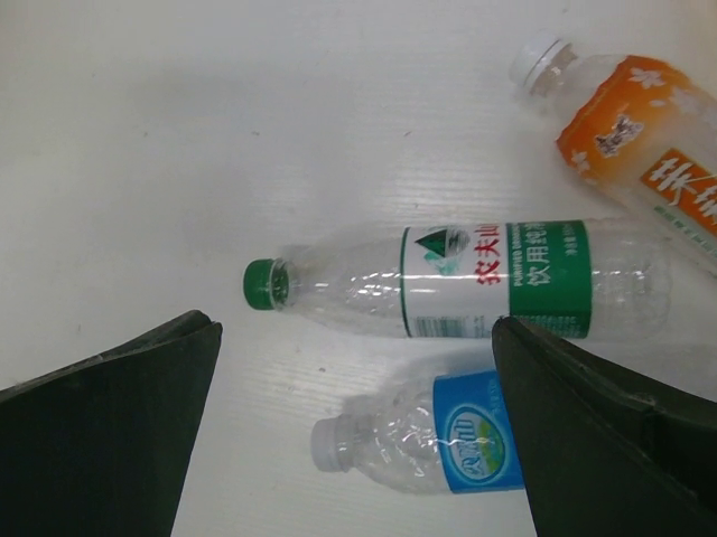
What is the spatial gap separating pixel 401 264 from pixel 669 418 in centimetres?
18.1

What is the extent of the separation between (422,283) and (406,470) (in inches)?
4.14

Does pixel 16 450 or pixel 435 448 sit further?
pixel 435 448

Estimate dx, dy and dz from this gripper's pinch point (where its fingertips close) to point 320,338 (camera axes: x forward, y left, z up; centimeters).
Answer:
(17.6, 2.4, -2.9)

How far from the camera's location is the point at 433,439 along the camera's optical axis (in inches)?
10.04

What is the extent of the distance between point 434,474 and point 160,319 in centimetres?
22.5

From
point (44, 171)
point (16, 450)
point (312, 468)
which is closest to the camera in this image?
point (16, 450)

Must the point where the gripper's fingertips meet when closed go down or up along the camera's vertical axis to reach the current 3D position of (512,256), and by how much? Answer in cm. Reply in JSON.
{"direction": "up", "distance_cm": 2.3}

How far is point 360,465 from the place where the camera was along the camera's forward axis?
0.278 meters

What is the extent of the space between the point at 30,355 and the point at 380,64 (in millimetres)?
355

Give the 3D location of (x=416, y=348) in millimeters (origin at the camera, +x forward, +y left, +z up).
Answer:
(308, -37, -51)

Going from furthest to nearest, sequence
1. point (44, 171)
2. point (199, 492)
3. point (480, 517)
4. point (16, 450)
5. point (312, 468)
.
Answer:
point (44, 171) → point (199, 492) → point (312, 468) → point (480, 517) → point (16, 450)

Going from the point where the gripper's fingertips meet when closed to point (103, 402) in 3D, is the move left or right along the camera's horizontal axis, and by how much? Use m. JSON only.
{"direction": "left", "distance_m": 0.043}

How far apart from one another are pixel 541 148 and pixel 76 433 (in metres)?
0.278

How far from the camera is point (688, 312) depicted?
0.266 m

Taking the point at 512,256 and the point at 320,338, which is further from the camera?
the point at 320,338

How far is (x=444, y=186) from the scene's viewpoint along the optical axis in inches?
11.89

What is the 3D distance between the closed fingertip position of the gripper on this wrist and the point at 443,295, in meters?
0.101

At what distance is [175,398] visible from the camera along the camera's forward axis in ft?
0.385

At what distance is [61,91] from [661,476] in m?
0.453

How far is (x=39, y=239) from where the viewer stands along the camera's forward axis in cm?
38.8

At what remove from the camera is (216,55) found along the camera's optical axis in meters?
0.344

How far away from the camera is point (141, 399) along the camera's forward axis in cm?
10.0

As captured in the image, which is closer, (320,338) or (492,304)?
(492,304)

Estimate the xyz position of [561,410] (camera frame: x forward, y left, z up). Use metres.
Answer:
(0.101, -0.043, -0.030)

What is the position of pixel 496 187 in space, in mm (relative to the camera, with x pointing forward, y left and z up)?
(293, -84, 49)

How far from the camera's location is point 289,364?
331mm
